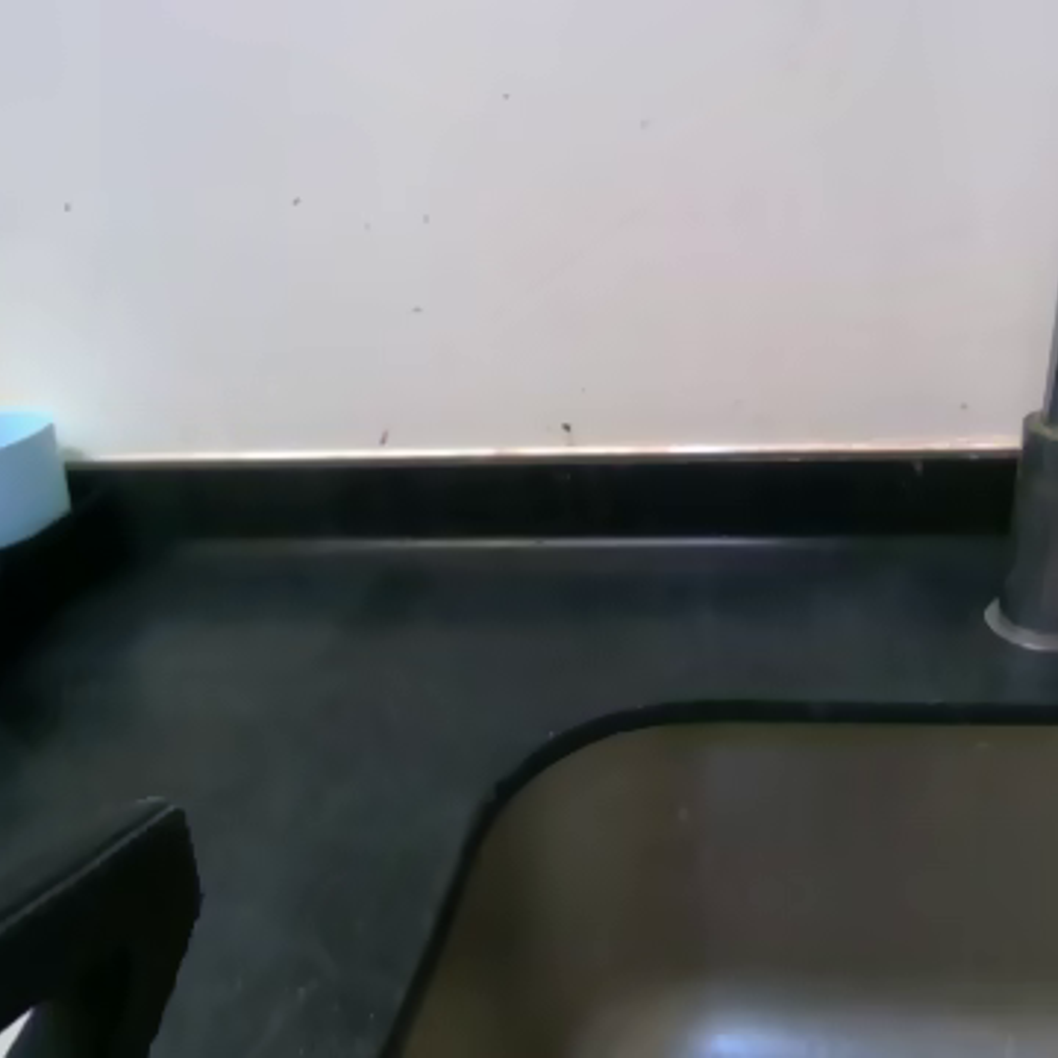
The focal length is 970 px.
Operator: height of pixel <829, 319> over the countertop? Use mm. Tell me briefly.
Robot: Its height is 114 millimeters.
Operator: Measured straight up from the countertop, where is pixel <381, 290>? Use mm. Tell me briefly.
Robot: It's 137 millimeters up.
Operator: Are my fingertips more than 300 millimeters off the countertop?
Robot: nope
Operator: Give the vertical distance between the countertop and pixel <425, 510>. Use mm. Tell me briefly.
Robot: It's 22 millimeters up.
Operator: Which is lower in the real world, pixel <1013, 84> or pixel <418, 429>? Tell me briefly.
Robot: Pixel <418, 429> is lower.
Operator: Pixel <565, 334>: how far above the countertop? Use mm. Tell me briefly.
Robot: Its height is 111 millimeters.
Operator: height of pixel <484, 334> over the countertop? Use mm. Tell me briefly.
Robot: Its height is 113 millimeters.
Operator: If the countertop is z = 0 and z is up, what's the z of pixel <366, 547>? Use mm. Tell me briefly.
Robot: It's 0 millimeters up.
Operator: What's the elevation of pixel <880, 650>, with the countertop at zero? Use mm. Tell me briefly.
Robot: It's 0 millimeters up.
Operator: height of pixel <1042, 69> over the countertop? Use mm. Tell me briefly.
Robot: Its height is 223 millimeters.
